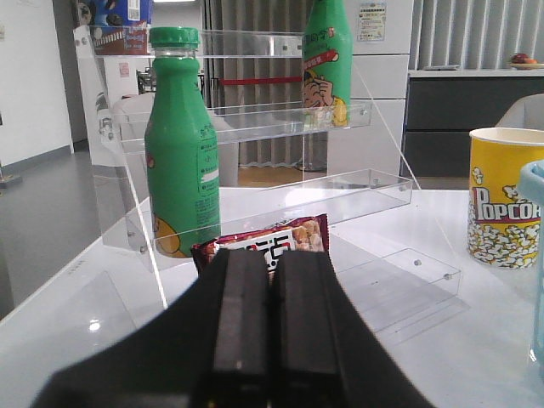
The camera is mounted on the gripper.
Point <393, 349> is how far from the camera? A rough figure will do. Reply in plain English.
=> Roughly 421 mm from the viewpoint.
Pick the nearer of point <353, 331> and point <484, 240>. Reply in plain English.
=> Point <353, 331> is in front.
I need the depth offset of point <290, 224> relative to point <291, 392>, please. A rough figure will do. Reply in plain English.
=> It's 334 mm deeper.
